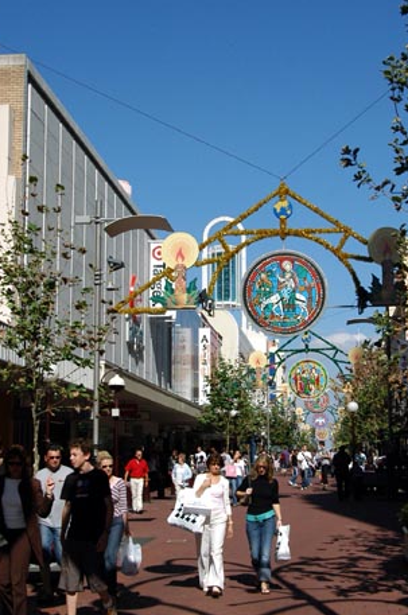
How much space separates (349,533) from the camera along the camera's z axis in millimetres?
20719

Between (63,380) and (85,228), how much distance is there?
1483cm

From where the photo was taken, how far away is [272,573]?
46.6 ft

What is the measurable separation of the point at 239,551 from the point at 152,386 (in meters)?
21.7

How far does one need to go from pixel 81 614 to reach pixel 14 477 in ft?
6.55

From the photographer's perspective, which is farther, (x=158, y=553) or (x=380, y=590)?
(x=158, y=553)

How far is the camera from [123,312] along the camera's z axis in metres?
27.3

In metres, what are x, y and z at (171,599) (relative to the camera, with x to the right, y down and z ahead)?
(-0.38, 3.47, 11.89)

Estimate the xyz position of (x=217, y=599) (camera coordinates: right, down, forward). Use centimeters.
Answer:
(16, 348, 1190)

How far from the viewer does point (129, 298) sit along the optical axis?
27268 mm

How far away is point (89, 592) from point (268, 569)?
2.29 m

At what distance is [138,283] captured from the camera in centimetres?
4656

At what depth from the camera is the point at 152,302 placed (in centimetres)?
3581

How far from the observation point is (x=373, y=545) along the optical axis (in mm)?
18039

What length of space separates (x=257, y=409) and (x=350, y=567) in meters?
57.4

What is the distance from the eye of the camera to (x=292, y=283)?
2446 centimetres

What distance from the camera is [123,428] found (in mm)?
46532

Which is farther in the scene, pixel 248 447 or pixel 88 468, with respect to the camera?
pixel 248 447

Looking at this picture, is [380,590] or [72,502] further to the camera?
[380,590]

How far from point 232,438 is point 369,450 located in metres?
15.4

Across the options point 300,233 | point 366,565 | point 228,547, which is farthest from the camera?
point 300,233

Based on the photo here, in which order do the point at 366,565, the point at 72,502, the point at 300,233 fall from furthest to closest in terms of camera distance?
the point at 300,233, the point at 366,565, the point at 72,502

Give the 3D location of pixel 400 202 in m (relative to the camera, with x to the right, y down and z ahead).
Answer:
(2.23, -1.19, 11.39)
